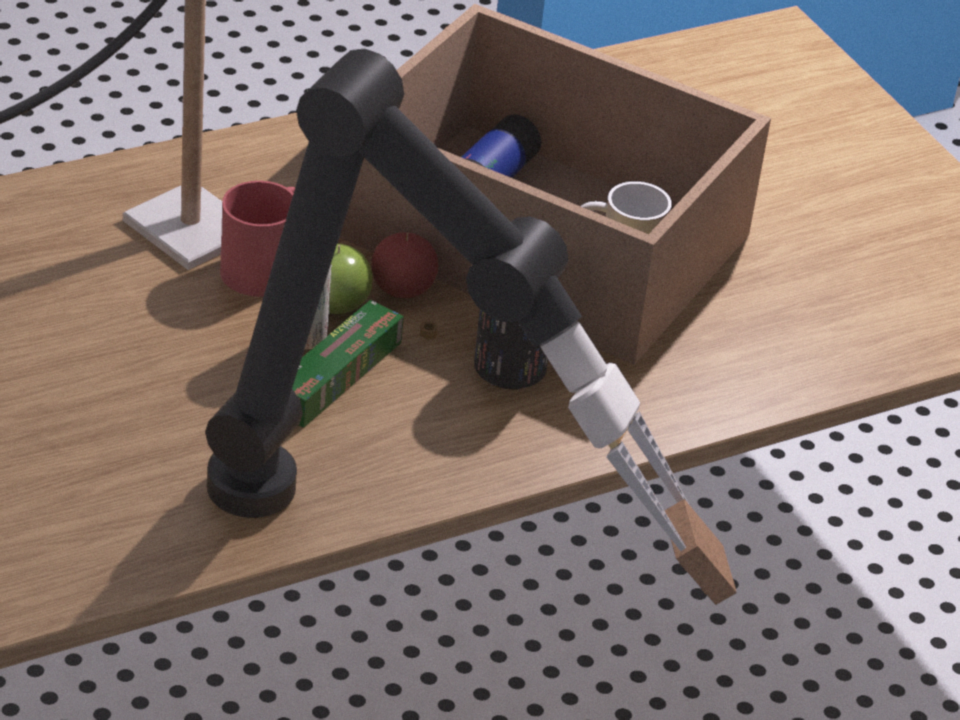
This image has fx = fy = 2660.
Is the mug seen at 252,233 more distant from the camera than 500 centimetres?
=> No
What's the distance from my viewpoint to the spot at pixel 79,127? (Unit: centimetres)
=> 447 centimetres
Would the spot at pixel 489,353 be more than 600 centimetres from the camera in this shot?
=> No
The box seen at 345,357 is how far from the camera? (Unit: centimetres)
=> 289 centimetres
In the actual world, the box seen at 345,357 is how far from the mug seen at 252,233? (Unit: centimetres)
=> 19 centimetres
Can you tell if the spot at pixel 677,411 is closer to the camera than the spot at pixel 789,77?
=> Yes
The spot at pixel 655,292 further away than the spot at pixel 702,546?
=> Yes
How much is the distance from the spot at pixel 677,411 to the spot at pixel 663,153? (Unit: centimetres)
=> 39 centimetres
